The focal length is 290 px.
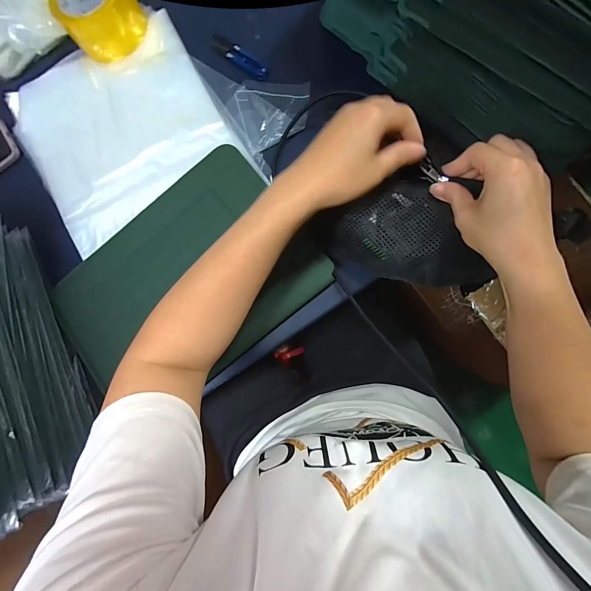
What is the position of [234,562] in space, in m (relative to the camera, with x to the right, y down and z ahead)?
(-0.035, 0.152, 0.167)

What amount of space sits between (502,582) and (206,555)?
0.162 metres

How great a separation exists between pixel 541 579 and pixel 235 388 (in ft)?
1.519

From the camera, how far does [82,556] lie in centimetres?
15.1

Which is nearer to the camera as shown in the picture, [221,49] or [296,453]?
[296,453]

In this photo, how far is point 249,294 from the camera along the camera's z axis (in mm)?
285

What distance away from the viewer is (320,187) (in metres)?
0.243

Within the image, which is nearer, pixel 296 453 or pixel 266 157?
pixel 296 453

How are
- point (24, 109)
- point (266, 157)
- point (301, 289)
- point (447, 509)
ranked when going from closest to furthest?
1. point (447, 509)
2. point (301, 289)
3. point (266, 157)
4. point (24, 109)

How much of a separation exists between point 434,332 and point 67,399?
3.201ft

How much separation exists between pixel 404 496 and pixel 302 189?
9.69 inches

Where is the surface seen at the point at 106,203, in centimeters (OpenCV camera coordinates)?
(-27.4, -13.4, 42.3)

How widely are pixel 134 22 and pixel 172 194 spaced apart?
281 mm

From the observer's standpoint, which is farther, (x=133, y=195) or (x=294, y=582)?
(x=133, y=195)

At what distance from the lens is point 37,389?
36.2cm

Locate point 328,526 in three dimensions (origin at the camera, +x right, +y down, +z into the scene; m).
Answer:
(0.022, 0.152, 0.192)

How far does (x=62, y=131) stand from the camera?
44.6 cm

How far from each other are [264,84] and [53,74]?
345mm

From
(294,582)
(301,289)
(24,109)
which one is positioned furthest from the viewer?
(24,109)

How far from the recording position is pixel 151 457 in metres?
0.193

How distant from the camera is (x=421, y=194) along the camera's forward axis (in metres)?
0.314

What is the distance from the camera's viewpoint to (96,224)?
16.70 inches

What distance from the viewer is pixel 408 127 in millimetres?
266
